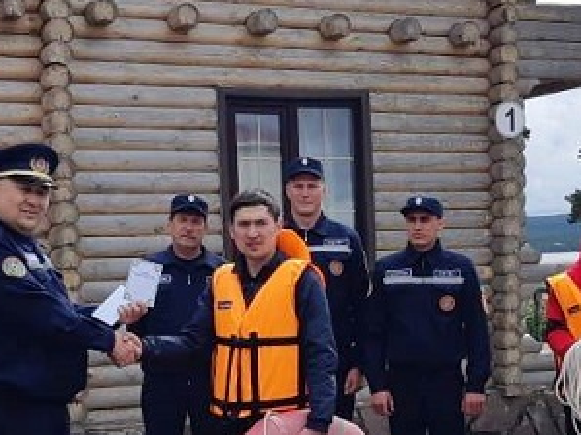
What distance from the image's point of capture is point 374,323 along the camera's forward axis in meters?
6.75

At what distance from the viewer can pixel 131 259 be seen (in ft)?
31.1

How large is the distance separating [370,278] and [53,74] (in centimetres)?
326

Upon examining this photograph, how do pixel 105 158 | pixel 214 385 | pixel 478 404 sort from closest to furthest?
pixel 214 385, pixel 478 404, pixel 105 158

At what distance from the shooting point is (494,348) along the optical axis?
1058cm

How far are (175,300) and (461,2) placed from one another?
15.3 feet

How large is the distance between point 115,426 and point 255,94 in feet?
8.93

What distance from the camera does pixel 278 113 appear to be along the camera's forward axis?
10007 mm

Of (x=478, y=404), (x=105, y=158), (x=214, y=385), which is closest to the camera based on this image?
(x=214, y=385)

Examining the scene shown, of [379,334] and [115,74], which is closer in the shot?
[379,334]

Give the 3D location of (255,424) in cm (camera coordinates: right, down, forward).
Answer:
(-15, 87, 529)

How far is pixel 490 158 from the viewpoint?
10599 mm

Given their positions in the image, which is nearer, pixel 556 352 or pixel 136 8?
pixel 556 352

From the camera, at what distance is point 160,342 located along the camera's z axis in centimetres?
551

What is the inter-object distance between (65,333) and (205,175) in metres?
4.77

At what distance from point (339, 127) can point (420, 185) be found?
0.82 metres

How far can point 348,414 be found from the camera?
6753 mm

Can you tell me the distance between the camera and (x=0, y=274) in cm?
486

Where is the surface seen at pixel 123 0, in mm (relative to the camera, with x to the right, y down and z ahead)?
(-1203, -1563, 9439)

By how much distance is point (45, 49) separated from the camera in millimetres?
9111

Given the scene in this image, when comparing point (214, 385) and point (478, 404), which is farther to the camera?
point (478, 404)

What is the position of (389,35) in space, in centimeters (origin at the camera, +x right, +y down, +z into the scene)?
(80, -145, 1026)

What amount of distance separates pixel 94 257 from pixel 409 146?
272 cm
